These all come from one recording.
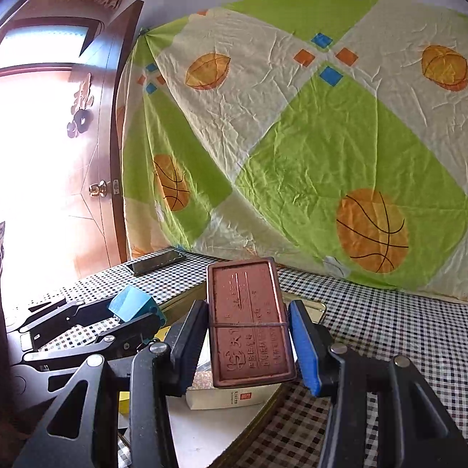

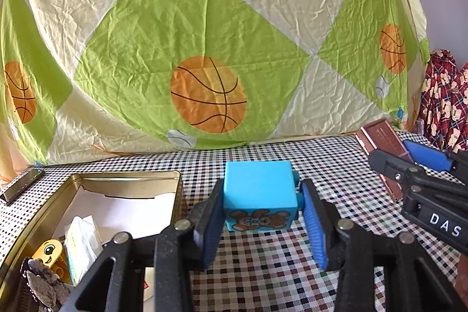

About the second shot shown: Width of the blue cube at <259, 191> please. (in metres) 0.041 metres
